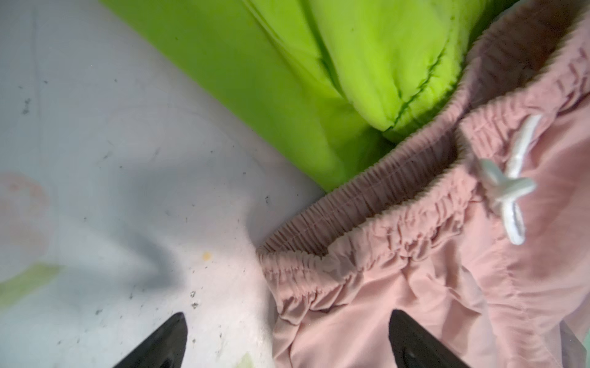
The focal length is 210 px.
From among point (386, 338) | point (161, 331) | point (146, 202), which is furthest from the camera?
point (386, 338)

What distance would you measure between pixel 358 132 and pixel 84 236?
0.15 metres

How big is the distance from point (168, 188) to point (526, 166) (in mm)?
193

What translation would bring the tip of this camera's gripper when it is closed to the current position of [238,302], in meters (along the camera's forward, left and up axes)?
(0.029, 0.029, -0.007)

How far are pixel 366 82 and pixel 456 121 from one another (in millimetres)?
55

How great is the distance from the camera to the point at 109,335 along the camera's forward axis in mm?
101

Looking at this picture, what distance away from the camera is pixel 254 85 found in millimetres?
97

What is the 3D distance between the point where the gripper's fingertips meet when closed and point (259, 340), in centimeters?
5.3

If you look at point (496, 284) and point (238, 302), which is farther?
point (496, 284)

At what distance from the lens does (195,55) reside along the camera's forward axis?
3.49 inches

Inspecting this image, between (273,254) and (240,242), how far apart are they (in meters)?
0.02

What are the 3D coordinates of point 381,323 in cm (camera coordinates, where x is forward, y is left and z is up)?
(14.6, -6.7, -8.2)

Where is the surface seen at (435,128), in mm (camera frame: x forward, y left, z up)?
(108, -77, 35)

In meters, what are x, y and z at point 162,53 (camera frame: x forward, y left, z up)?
(0.087, 0.053, 0.057)

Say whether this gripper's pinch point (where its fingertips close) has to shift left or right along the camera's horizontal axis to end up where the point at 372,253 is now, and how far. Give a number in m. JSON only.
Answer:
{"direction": "right", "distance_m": 0.046}

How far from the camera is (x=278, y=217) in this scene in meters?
0.13

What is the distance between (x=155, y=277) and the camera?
0.11m

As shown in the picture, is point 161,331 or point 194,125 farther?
point 194,125

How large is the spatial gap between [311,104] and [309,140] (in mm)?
18

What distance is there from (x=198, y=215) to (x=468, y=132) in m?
0.15

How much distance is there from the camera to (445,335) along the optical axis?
0.16 meters

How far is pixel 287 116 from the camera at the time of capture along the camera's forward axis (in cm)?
10.6

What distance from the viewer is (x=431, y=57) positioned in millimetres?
102

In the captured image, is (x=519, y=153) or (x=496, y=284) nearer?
(x=519, y=153)

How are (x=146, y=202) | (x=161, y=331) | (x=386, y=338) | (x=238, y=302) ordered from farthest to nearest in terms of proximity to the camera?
(x=386, y=338), (x=238, y=302), (x=146, y=202), (x=161, y=331)

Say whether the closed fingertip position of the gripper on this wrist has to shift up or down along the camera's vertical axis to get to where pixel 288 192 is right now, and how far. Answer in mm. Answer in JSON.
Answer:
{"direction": "up", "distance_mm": 54}

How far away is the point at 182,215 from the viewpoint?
107mm
